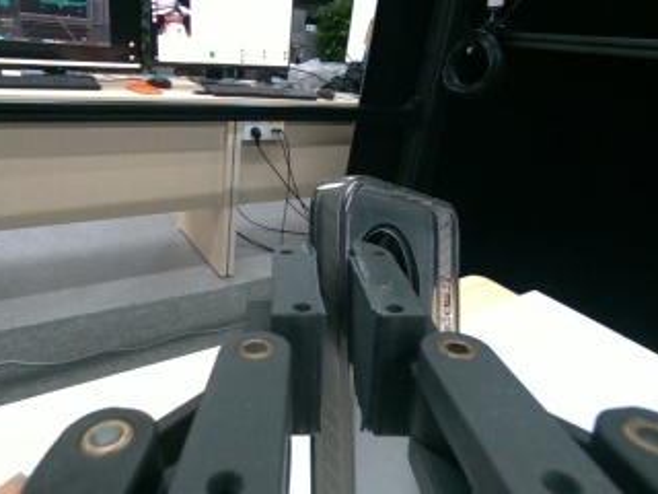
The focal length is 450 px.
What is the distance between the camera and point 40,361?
4.369 ft

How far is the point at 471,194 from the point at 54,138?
1311mm

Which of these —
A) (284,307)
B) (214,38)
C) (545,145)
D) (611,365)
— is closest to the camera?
(284,307)

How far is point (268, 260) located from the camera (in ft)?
6.769

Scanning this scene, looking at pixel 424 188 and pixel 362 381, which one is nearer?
pixel 362 381

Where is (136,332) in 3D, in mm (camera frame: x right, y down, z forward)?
(-675, 299, 1510)

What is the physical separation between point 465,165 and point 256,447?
145.6 cm

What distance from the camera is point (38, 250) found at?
1928 mm

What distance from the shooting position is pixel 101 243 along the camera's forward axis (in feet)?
6.711

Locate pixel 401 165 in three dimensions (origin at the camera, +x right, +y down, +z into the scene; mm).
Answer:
(244, -276, 1541)

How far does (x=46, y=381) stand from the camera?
4.213 ft

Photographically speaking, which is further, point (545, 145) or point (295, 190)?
point (295, 190)

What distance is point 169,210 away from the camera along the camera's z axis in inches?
64.74

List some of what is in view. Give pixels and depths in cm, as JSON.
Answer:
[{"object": "phone case", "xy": [432, 256], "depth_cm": 14.6}]

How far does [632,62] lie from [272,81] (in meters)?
1.326

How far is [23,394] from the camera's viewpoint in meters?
1.228

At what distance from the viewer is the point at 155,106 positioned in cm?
103.2

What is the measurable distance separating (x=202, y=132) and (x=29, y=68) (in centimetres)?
67.1
